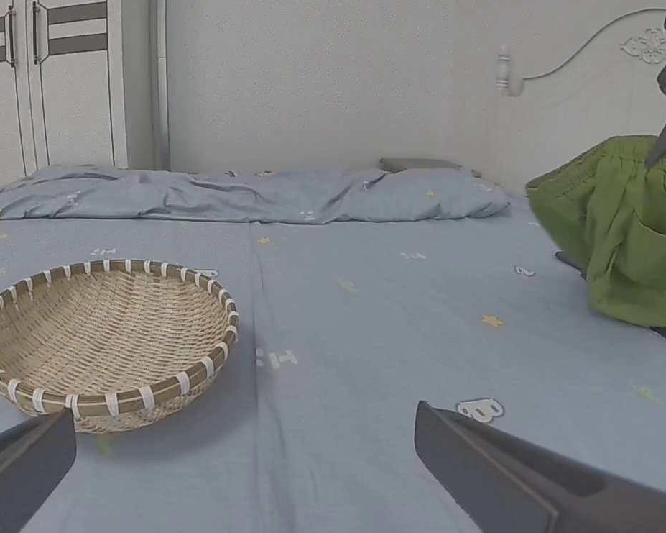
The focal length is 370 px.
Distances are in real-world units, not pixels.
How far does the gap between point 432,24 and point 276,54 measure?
0.87 metres

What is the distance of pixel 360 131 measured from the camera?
191.8cm

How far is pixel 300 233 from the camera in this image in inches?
32.40

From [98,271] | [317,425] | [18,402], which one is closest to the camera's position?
[18,402]

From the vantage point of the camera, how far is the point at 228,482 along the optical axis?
271 mm

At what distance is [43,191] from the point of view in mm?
801

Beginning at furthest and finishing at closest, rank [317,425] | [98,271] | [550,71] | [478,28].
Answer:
[478,28], [550,71], [98,271], [317,425]

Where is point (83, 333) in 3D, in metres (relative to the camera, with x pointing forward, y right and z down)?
(0.392, -0.302, 0.090)

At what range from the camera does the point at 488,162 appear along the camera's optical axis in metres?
1.63

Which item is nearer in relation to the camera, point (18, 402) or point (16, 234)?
point (18, 402)

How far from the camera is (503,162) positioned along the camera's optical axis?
1529 mm

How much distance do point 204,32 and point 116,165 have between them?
2.754 feet

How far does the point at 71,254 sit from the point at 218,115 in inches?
52.39

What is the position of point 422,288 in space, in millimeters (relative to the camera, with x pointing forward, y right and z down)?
(634, 151, 38)

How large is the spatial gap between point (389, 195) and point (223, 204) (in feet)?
1.46

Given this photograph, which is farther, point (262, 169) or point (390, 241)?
point (262, 169)

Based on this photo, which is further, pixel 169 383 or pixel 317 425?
pixel 317 425

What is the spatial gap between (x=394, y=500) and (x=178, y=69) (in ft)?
6.19

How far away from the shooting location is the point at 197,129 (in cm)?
170.2

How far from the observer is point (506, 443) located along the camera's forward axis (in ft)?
0.26

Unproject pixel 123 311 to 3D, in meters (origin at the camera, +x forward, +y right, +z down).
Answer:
(0.442, -0.274, 0.064)

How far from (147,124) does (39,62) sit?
1.928 feet

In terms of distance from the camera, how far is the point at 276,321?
0.49 metres
